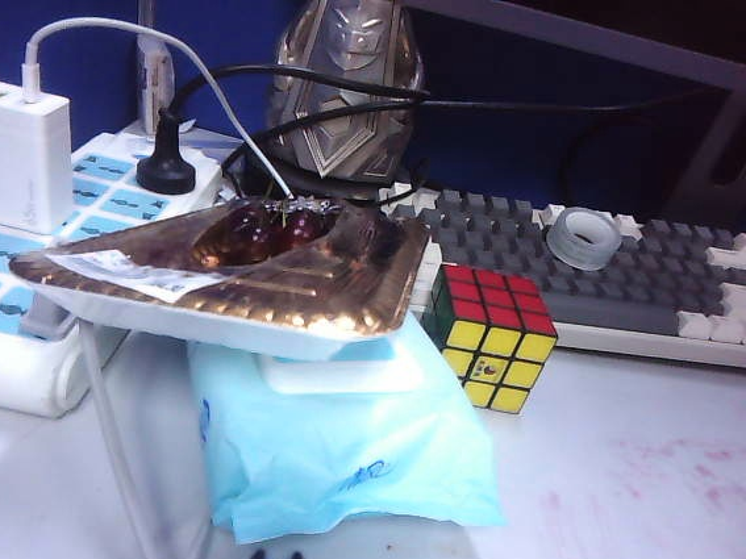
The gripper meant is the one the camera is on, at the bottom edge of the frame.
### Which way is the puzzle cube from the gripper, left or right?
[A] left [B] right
[B]

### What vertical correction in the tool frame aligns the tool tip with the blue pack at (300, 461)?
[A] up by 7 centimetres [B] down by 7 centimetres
[B]

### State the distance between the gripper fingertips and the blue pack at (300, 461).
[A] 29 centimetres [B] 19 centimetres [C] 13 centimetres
[C]

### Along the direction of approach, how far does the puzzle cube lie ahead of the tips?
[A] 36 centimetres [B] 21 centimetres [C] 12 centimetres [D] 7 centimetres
[B]

